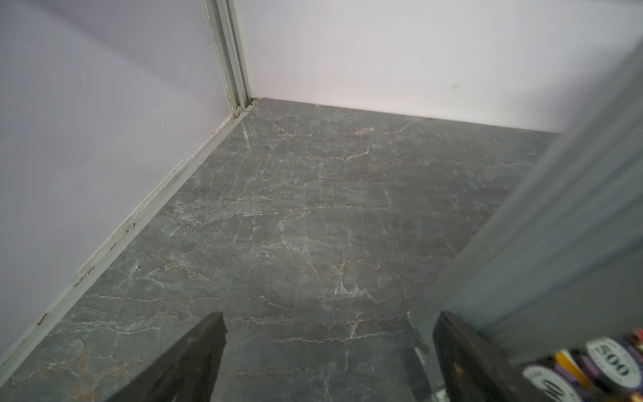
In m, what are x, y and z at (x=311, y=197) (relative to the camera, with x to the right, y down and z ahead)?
(-0.015, 0.000, 0.261)

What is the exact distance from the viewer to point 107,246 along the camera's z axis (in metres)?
0.240

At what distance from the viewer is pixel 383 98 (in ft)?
1.406

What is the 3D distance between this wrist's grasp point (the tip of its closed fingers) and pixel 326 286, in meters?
0.098

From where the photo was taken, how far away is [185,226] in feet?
0.759

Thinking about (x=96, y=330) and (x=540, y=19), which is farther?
(x=540, y=19)

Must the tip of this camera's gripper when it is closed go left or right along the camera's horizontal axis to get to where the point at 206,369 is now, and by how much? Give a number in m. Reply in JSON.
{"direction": "left", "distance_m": 0.044}

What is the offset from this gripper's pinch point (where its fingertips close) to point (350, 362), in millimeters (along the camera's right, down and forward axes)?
(18, 56, 60)

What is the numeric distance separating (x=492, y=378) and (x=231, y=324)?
0.164m

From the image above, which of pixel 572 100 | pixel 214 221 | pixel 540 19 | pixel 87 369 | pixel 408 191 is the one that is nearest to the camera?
pixel 87 369

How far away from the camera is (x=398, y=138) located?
34.9 cm

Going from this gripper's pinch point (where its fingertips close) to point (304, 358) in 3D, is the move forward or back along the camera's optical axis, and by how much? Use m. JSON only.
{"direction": "forward", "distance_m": 0.062}

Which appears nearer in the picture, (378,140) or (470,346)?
(470,346)

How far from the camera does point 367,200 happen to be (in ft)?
0.855

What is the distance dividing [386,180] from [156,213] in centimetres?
26.5

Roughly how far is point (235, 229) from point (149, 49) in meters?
0.251

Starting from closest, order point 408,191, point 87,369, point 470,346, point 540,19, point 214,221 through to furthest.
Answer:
1. point 470,346
2. point 87,369
3. point 214,221
4. point 408,191
5. point 540,19

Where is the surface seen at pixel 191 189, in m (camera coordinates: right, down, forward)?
(-0.159, -0.010, 0.268)

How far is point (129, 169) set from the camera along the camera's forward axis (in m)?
0.274

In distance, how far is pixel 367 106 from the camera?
44.4 centimetres

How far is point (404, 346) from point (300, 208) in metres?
0.150

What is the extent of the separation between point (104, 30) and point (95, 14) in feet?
0.042

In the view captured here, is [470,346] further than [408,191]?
No

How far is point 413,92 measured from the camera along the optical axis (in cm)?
41.2

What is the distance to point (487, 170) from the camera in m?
0.300

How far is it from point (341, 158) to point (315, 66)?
207mm

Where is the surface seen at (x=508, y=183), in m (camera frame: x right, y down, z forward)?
(0.232, -0.018, 0.284)
